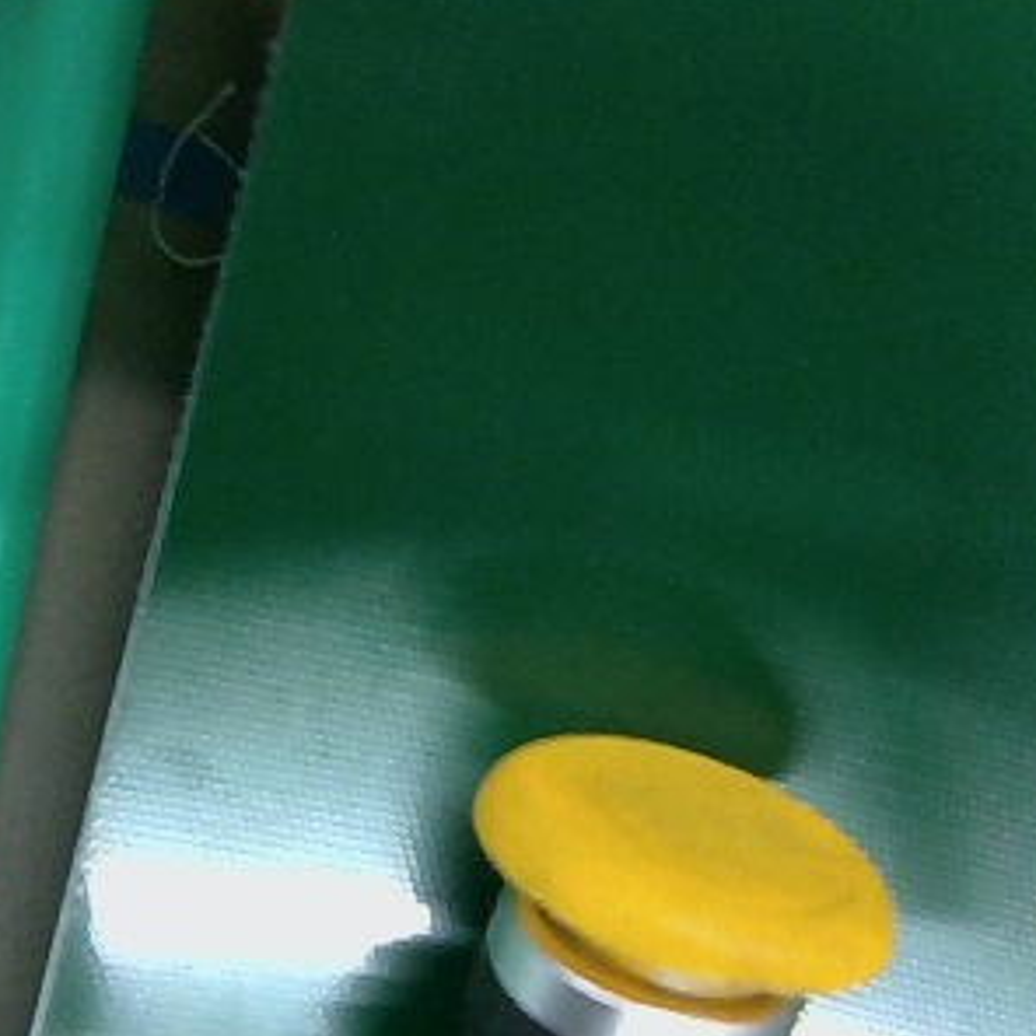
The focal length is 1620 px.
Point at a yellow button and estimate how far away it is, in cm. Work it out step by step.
Position in the image: (656, 848)
Endpoints: (480, 789), (889, 953)
Apparent size = √((889 - 480)² + (953 - 789)²) = 441 px
Real size ≈ 4.0 cm
Distance = focal length × real size / apparent size = 1620 × 4.0 / 441 = 14.7 cm
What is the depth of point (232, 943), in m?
0.163
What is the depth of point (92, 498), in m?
0.220
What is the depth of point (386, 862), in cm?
16.1
